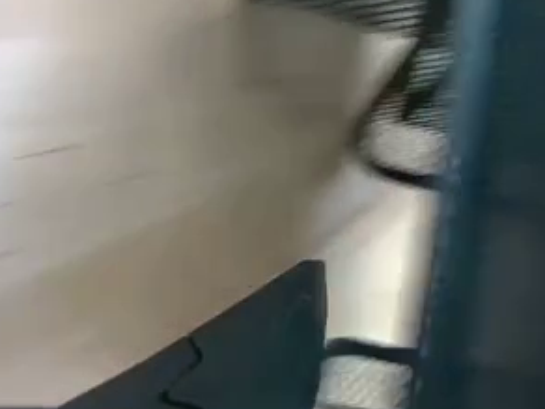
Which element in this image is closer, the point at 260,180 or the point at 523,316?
the point at 523,316

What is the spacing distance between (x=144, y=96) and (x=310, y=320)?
0.070m

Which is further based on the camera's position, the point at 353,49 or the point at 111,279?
the point at 353,49

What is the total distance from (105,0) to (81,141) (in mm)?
29

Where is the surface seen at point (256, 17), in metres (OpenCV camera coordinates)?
(-0.004, -0.050, 0.164)

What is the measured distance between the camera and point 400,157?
22.1 centimetres

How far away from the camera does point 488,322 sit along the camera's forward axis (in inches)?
4.79

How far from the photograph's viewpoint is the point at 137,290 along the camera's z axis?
14.0 centimetres

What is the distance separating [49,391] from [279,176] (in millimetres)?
76

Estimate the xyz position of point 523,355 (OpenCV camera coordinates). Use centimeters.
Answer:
(5.2, 3.2, 11.8)

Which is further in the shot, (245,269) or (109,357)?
(245,269)

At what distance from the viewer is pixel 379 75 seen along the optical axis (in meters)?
0.210

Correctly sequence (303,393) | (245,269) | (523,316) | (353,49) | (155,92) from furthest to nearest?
(353,49) > (245,269) > (155,92) > (523,316) > (303,393)

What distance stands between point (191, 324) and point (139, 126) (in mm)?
48

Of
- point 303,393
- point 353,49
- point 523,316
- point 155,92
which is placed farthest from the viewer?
point 353,49

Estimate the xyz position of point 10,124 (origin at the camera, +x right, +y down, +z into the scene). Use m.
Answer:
(-0.045, -0.014, 0.119)

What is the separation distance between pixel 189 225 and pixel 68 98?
0.040 meters

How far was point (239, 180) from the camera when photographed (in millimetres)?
161

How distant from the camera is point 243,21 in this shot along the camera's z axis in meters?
0.161

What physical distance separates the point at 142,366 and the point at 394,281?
16.6 cm

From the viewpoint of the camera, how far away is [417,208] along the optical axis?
0.238 meters

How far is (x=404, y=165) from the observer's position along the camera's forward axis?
0.735ft

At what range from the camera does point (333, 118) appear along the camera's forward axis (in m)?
0.190
